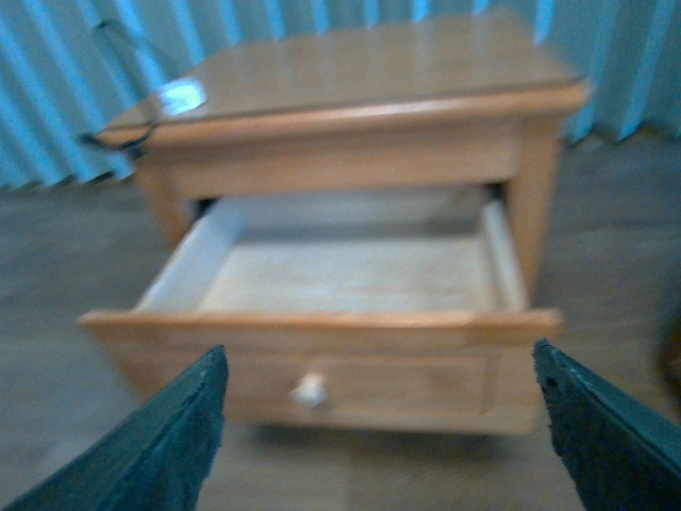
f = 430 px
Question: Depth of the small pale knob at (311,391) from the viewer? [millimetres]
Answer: 345

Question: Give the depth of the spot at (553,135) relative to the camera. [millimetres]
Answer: 394

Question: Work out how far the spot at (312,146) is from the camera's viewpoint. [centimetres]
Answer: 43.6

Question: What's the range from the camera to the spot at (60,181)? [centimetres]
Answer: 164.1

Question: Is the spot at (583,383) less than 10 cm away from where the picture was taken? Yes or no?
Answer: yes

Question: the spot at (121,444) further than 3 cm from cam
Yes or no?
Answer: yes

